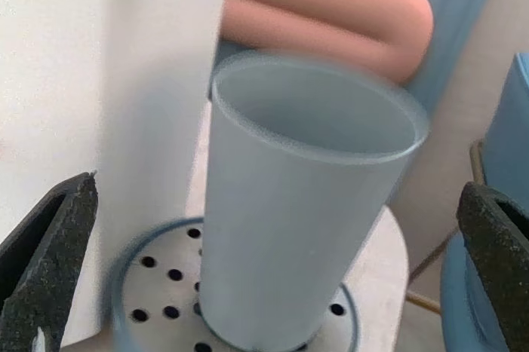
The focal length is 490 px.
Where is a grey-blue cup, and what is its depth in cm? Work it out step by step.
Position in the image: (319, 130)
Endpoints: (306, 341), (322, 61)
Apparent size = sqrt((322 - 306)^2 + (341 - 61)^2) = 280 px
Physical size: about 13.2 cm
Distance from the camera = focal length * physical size / apparent size = 490 * 13.2 / 280 = 23.1 cm
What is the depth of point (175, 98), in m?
0.25
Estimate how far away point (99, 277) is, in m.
0.24
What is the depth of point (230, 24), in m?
1.07
